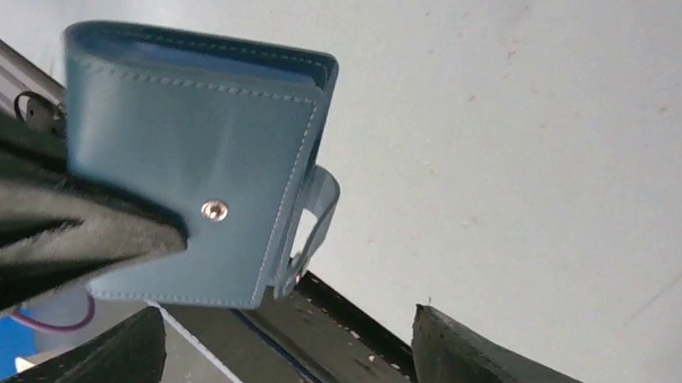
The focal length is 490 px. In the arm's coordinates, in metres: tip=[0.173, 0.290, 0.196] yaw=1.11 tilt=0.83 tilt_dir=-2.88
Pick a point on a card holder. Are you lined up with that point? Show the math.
Card holder: at (196, 108)
Spot straight below the gripper: (467, 213)
Error right in the picture ~ -0.026 m
Error up in the picture ~ 0.061 m
Picture right, in the arm's axes = (cos(yaw), sin(yaw)) = (cos(1.11), sin(1.11)) = (0.445, 0.896)
Picture up, in the arm's axes = (-sin(yaw), cos(yaw)) = (-0.896, 0.445)
Move = error right * picture right + error up * picture up = -0.026 * (0.445, 0.896) + 0.061 * (-0.896, 0.445) = (-0.066, 0.004) m
Goal = tip + move = (0.173, 0.290) + (-0.066, 0.004) = (0.107, 0.294) m
Distance to move = sqrt((-0.066)**2 + 0.004**2) = 0.066 m
Lined up (within 0.02 m)? 0.066 >= 0.02, so no
